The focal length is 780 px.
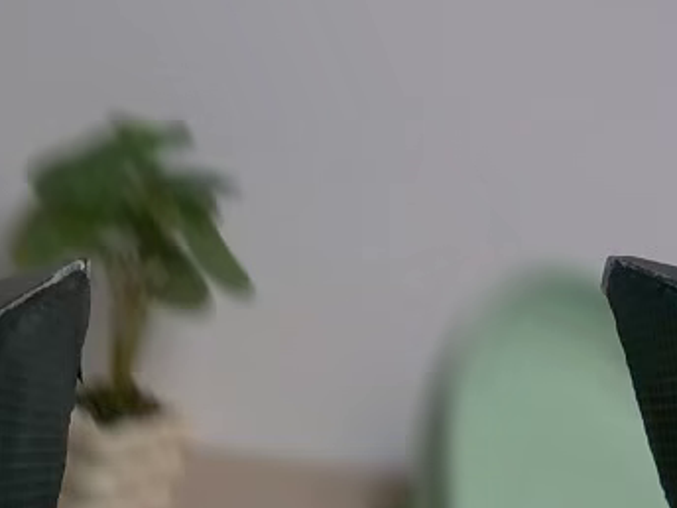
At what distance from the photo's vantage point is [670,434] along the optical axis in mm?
92

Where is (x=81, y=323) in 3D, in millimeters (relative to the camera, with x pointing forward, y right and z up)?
(96, -32, -9)

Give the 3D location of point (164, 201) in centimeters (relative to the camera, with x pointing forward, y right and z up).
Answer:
(53.4, -12.0, 3.6)

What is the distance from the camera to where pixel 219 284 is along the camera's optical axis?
21.44 inches

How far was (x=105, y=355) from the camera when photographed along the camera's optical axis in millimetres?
615

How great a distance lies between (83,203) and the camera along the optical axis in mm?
503

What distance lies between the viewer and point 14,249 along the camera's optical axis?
0.491 meters

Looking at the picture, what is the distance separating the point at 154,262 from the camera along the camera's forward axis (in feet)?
1.823

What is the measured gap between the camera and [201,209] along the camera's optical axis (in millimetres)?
546

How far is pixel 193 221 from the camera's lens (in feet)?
1.773

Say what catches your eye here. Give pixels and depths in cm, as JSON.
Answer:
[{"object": "small potted plant", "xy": [123, 193], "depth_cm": 51.7}]
